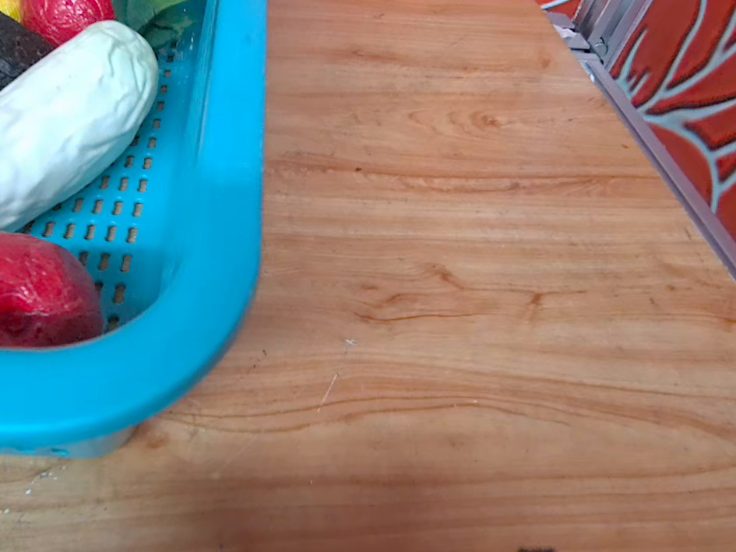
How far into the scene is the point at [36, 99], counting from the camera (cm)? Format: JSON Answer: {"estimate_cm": 18.0}
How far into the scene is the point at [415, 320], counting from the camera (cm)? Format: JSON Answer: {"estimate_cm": 22.6}
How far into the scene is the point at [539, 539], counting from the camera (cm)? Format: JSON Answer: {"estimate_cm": 18.5}
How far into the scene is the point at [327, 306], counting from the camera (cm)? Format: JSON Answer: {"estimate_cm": 21.9}
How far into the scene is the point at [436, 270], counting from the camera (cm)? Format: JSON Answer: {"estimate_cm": 24.7}
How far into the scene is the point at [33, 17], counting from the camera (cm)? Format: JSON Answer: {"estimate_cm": 23.3}
